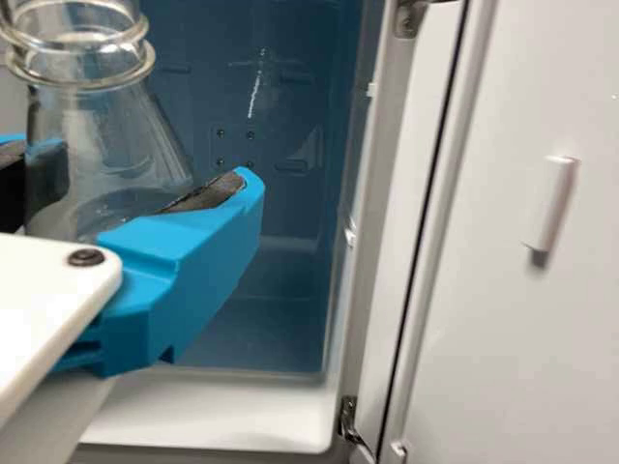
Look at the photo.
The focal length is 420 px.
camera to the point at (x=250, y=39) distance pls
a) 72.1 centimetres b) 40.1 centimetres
b)

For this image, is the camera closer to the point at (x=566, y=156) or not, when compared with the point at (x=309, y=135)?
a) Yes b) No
a)

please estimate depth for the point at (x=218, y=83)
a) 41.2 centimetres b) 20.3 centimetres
a)

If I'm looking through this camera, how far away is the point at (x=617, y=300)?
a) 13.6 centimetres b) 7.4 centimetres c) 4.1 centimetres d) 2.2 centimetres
a)

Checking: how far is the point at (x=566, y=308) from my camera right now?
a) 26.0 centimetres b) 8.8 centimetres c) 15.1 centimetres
c)

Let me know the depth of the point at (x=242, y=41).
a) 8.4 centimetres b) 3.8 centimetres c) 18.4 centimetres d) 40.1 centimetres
d)

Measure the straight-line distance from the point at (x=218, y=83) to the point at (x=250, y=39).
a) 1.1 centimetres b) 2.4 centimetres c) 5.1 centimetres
c)

